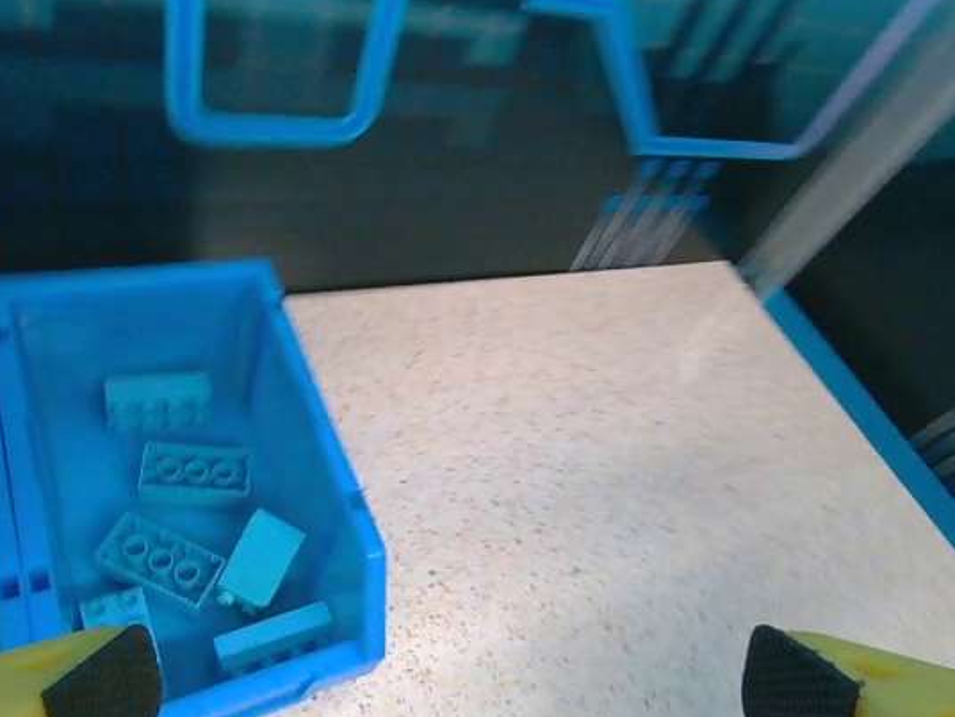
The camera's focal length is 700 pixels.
If a right-to-left scan line sweeps across the photo, does it pass the gripper after or before the light blue brick at <269, 544>?
Before
Starting from the middle of the photo, should the arm slide right or left to avoid the blue bin at <72, 330>?
Right
